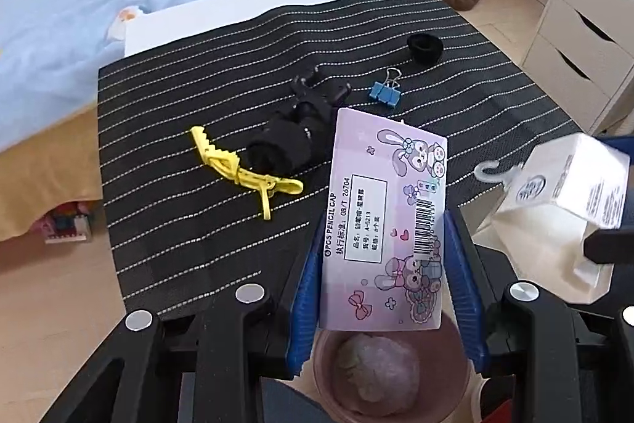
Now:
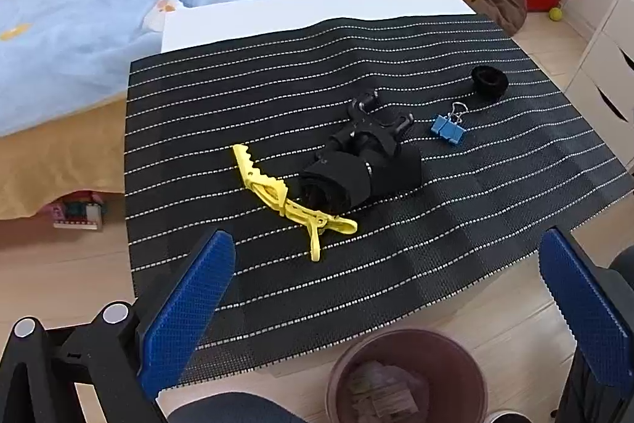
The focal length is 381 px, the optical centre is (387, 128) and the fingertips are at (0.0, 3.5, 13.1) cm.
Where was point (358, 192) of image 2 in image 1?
[298, 154]
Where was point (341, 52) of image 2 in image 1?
[285, 36]
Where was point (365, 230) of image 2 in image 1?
[311, 189]
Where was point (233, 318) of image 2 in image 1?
[201, 278]
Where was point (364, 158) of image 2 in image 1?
[303, 124]
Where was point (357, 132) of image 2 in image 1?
[299, 103]
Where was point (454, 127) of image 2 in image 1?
[391, 91]
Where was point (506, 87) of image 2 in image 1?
[441, 52]
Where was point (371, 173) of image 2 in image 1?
[310, 137]
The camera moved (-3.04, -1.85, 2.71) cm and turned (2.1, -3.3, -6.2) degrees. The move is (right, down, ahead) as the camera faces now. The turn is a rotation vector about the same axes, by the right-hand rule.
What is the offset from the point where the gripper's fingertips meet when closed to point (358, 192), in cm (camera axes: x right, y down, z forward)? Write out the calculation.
Match in image 1: (298, 154)
Lens distortion: small
Without the rotation = (298, 154) rotated by (-2.1, 3.3, 6.2) degrees = (318, 159)
Disparity in x = 318 - 358 = -40 px
Pixels from centre = 318 - 387 = -69 px
Depth = (focal length · move right - pixels from centre · move ahead) / disparity = (381 · (-3.04) - (-69) · 2.71) / (-40) = (-1158.24 - (-186.99)) / (-40) = -971.25 / (-40) = 24.3 cm
Right of the camera = (x - centre x) · depth / focal length = (358 - 387) · 24.3 / 381 = -1.8 cm
Down from the camera = (y - centre y) · depth / focal length = (192 - 128) · 24.3 / 381 = 4.1 cm
From the fingertips = (right, down, depth) - fingertips = (-1.8, 4.1, 24.3) - (0.0, 3.5, 13.1) = (-1.8, 0.6, 11.2) cm
Is that point where the fingertips would close? no
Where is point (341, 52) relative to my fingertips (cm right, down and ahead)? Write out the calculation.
Match in image 1: (285, 36)
Lens distortion: too large to triangulate
Depth ≈ 36.9 cm
Right of the camera ≈ -4.6 cm
Down from the camera ≈ -7.6 cm
From the fingertips = (right, down, depth) - fingertips = (-4.6, -7.6, 36.9) - (0.0, 3.5, 13.1) = (-4.6, -11.1, 23.8) cm
Is that point where the fingertips would close? no
